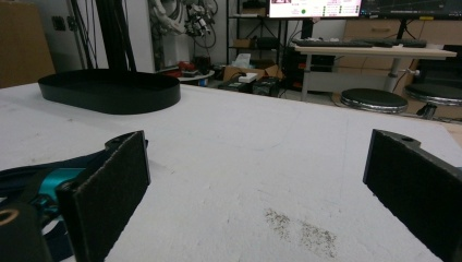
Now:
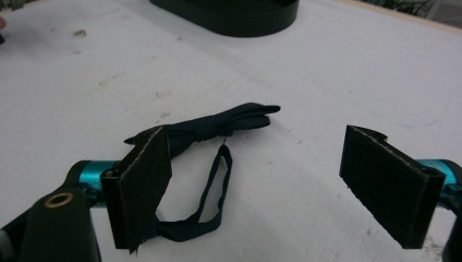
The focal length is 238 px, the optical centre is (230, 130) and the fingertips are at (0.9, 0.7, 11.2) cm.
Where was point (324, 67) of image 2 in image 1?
[199, 125]
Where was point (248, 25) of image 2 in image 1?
[137, 104]
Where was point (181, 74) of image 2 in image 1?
[65, 143]
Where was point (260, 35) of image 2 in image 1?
[149, 111]
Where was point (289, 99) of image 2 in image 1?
[167, 147]
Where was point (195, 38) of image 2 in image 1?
[86, 118]
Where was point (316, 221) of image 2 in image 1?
[182, 223]
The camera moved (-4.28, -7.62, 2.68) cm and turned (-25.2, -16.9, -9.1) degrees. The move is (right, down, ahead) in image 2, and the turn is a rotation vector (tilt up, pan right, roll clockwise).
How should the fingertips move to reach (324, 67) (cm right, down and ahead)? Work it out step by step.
Match in image 1: (199, 125)
Lens distortion: small
Without the rotation = (199, 125) rotated by (25.2, 16.9, 9.1) degrees = (282, 11)
Parallax in y = 11 - 67 = -56 px
Pixels from centre = 11 - 130 = -119 px
Depth = (focal length * move down - pixels from centre * move ahead) / parallax = (238 * (-7.62) - (-119) * 2.68) / (-56) = (-1813.56 - (-318.92)) / (-56) = -1494.64 / (-56) = 26.7 cm
Right of the camera = (x - centre x) * depth / focal length = (324 - 230) * 26.7 / 238 = 10.5 cm
Down from the camera = (y - centre y) * depth / focal length = (67 - 130) * 26.7 / 238 = -7.1 cm
From the fingertips = (right, down, depth) - fingertips = (10.5, -7.1, 26.7) - (0.9, 0.7, 11.2) = (9.6, -7.8, 15.5) cm
Between the fingers? no
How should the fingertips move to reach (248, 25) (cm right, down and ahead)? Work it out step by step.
Match in image 1: (137, 104)
Lens distortion: small
Without the rotation = (137, 104) rotated by (25.2, 16.9, 9.1) degrees = (218, -20)
Parallax in y = -20 - 25 = -45 px
Pixels from centre = -20 - 130 = -150 px
Depth = (focal length * move down - pixels from centre * move ahead) / parallax = (238 * (-7.62) - (-150) * 2.68) / (-45) = (-1813.56 - (-402)) / (-45) = -1411.56 / (-45) = 31.4 cm
Right of the camera = (x - centre x) * depth / focal length = (248 - 230) * 31.4 / 238 = 2.4 cm
Down from the camera = (y - centre y) * depth / focal length = (25 - 130) * 31.4 / 238 = -13.9 cm
From the fingertips = (right, down, depth) - fingertips = (2.4, -13.9, 31.4) - (0.9, 0.7, 11.2) = (1.5, -14.6, 20.2) cm
Between the fingers? no
